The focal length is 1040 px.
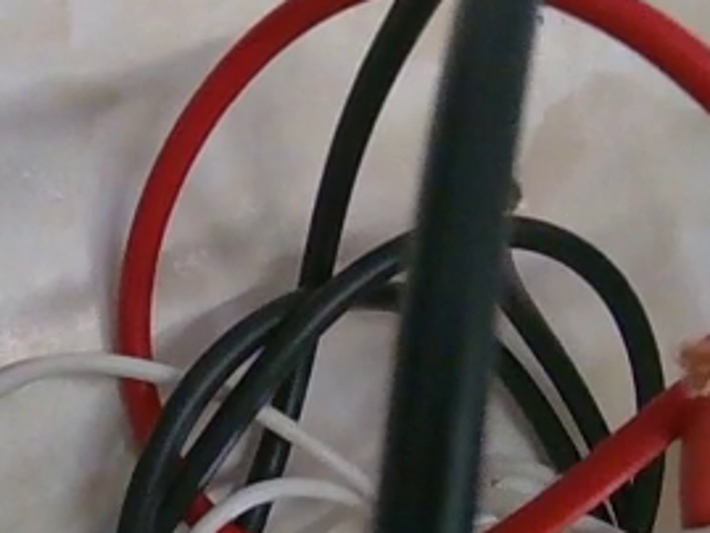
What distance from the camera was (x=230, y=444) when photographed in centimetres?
9.8

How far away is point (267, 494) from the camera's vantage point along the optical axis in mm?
101

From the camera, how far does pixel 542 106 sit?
0.444 feet

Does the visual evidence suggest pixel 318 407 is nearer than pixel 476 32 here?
No

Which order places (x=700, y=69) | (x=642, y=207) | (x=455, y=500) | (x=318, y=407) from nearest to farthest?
(x=455, y=500)
(x=700, y=69)
(x=318, y=407)
(x=642, y=207)

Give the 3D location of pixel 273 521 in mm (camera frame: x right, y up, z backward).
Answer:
(-8, -26, -105)

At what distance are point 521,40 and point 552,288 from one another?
0.293 feet

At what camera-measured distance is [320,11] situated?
101mm

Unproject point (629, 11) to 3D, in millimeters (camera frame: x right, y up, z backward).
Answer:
(22, 21, -91)

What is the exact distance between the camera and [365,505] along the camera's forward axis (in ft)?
0.358

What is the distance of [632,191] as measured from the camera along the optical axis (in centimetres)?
14.3

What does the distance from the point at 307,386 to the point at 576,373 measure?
0.120 ft

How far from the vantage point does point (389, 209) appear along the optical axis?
120 mm

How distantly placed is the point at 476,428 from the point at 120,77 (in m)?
0.072

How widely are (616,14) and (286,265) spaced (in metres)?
0.040

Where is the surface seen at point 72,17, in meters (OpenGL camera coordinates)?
(-0.027, 0.024, -0.100)

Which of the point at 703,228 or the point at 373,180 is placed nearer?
the point at 373,180

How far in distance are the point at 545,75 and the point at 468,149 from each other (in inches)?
3.79

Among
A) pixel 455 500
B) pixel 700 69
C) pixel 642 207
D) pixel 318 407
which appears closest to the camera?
pixel 455 500

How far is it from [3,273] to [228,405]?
0.080ft

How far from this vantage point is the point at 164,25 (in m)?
0.106

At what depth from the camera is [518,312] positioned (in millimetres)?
125

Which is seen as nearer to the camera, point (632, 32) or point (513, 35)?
point (513, 35)
